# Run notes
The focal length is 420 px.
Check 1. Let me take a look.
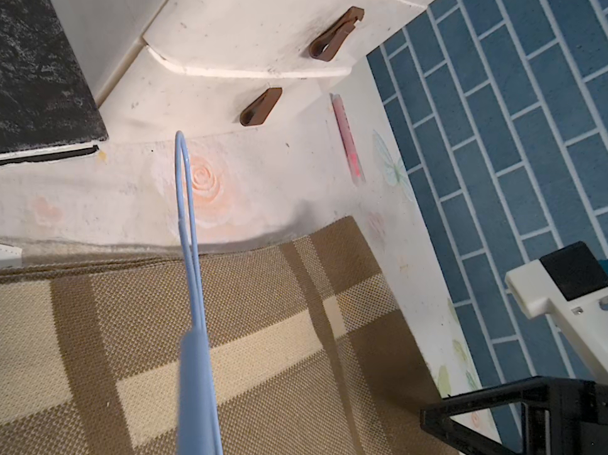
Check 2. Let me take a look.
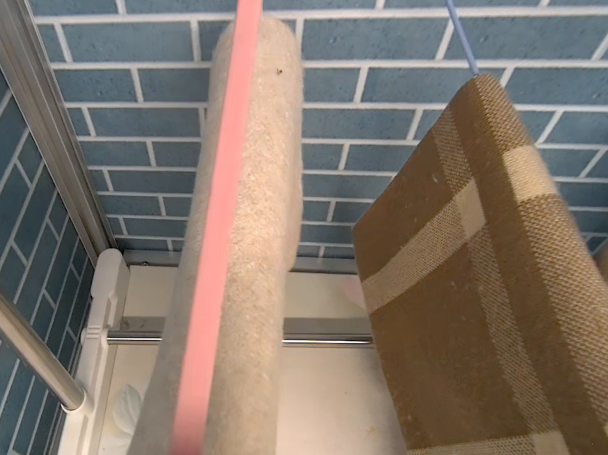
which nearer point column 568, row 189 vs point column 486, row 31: point column 486, row 31
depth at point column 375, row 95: 17.3 inches
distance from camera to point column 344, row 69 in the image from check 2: 16.5 inches
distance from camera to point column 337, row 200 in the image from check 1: 19.3 inches
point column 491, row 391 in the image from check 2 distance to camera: 10.9 inches
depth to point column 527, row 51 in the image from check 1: 26.3 inches
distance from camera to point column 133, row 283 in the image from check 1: 9.1 inches
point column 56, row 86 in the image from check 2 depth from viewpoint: 15.5 inches
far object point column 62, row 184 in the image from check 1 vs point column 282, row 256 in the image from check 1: point column 282, row 256 in the image from check 1
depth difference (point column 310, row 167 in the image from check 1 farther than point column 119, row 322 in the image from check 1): 10.0 inches
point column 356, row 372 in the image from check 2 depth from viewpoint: 19.5 inches
